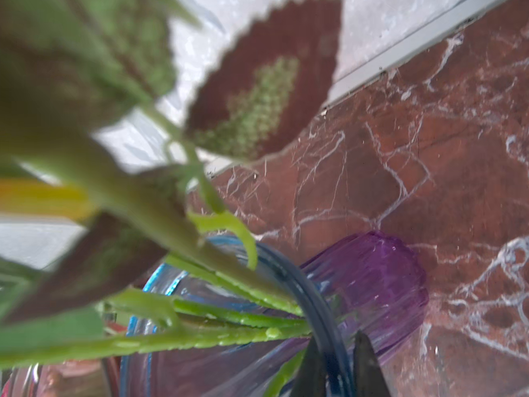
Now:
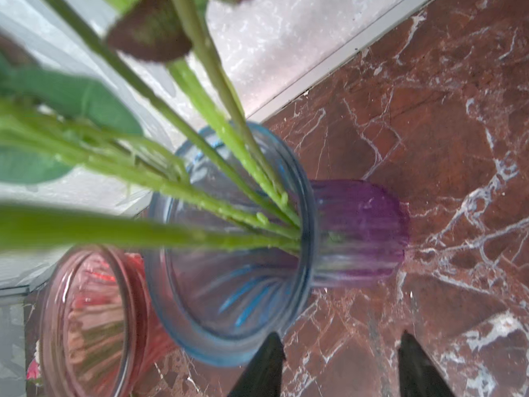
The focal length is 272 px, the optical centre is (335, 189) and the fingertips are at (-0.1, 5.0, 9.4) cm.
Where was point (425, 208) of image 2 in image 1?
[456, 254]
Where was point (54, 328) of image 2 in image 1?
out of view
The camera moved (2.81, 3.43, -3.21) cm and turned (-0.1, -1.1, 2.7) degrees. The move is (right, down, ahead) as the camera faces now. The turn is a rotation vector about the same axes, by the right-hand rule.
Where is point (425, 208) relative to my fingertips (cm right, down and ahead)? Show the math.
Same point in image 1: (456, 254)
Lens distortion: small
Corrected for the turn = (456, 254) rotated by (0.1, 1.1, -2.7) degrees = (465, 248)
Parallax in x = 465 - 425 = 40 px
Pixels from centre = 465 - 335 = 130 px
Depth = (focal length · move right - pixels from centre · move ahead) / parallax = (272 · 2.81 - 130 · (-3.21)) / 40 = (764.32 - (-417.3)) / 40 = 1181.62 / 40 = 29.5 cm
Right of the camera ≈ 9.8 cm
Down from the camera ≈ 1.9 cm
Offset = (right, down, depth) - fingertips = (9.8, 1.9, 29.5) - (-0.1, 5.0, 9.4) = (9.9, -3.1, 20.1) cm
Would closing now pinch that exact spot? no
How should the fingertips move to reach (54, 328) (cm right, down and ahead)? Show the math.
Same point in image 1: out of view, so can't triangulate
Estimated depth ≈ 18.4 cm
Right of the camera ≈ -19.0 cm
Down from the camera ≈ 8.8 cm
Offset = (right, down, depth) - fingertips = (-19.0, 8.8, 18.4) - (-0.1, 5.0, 9.4) = (-18.9, 3.8, 9.0) cm
Would closing now pinch that exact spot? no
